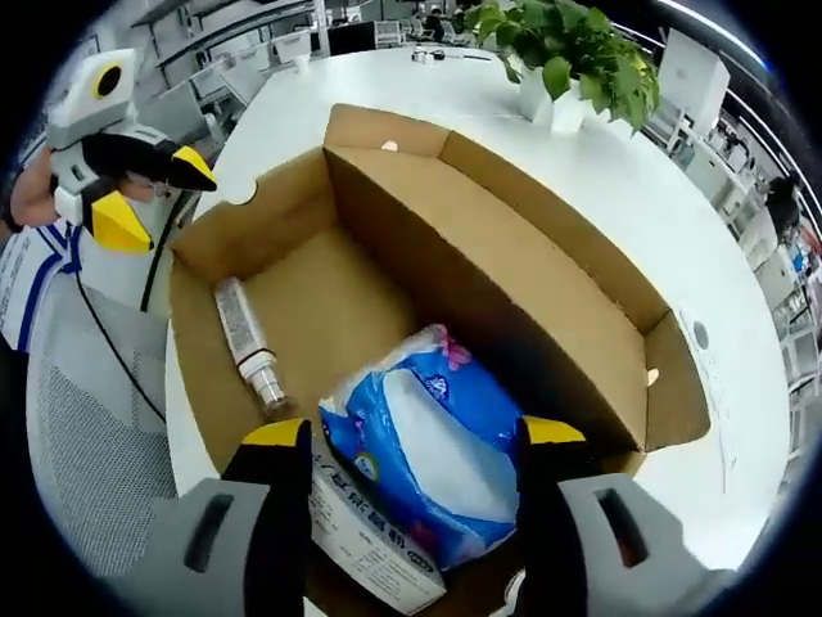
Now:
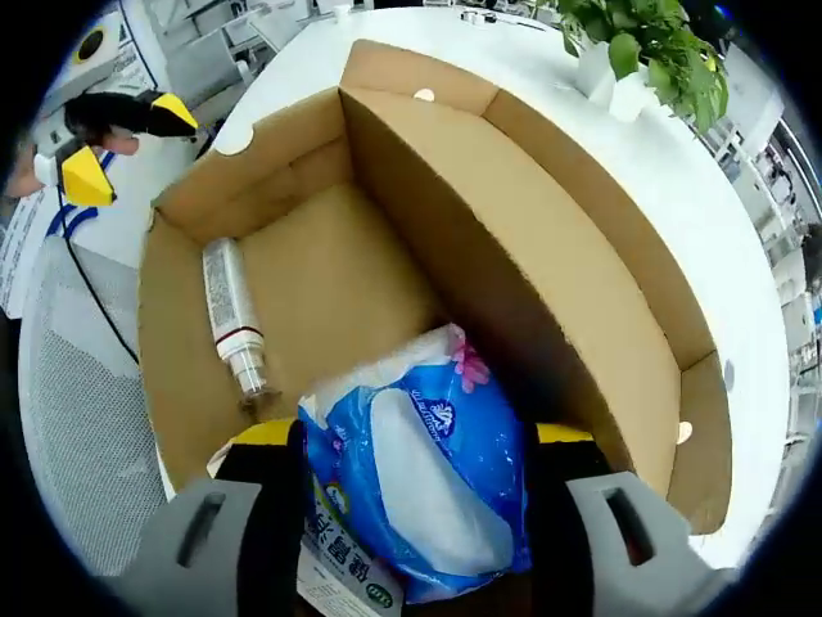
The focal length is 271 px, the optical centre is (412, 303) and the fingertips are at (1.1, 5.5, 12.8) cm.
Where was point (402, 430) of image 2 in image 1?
[409, 399]
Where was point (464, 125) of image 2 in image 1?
[425, 168]
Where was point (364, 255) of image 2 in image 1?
[355, 281]
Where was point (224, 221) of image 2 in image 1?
[231, 262]
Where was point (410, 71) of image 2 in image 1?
[378, 127]
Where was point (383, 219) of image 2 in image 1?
[367, 250]
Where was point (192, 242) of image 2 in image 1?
[205, 282]
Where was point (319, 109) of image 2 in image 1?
[308, 166]
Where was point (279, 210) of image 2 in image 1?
[277, 249]
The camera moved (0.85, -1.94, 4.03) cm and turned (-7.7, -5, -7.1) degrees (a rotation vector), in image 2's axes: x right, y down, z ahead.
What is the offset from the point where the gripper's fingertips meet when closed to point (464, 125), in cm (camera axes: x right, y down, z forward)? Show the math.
Same point in image 1: (425, 168)
Lens distortion: too large to triangulate
Depth ≈ 16.0 cm
Right of the camera ≈ 3.7 cm
Down from the camera ≈ -12.7 cm
Offset = (right, down, depth) - fingertips = (3.7, -12.7, 16.0) - (1.1, 5.5, 12.8) = (2.6, -18.2, 3.2) cm
Between the fingers? no
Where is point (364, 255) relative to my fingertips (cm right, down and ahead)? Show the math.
Same point in image 1: (355, 281)
Lens distortion: small
Corrected for the turn = (355, 281) rotated by (7.7, 5, 7.1) degrees = (384, 239)
Shift in x = 384 - 364 = 20 px
Pixels from centre = 384 - 412 = -28 px
Depth = (focal length · move right - pixels from centre · move ahead) / shift = (271 · 0.85 - (-28) · 4.03) / 20 = (230.35 - (-112.84)) / 20 = 343.19 / 20 = 17.2 cm
Right of the camera = (x - centre x) · depth / focal length = (364 - 412) · 17.2 / 271 = -3.0 cm
Down from the camera = (y - centre y) · depth / focal length = (255 - 303) · 17.2 / 271 = -3.0 cm
Offset = (right, down, depth) - fingertips = (-3.0, -3.0, 17.2) - (1.1, 5.5, 12.8) = (-4.1, -8.5, 4.4) cm
Between the fingers? no
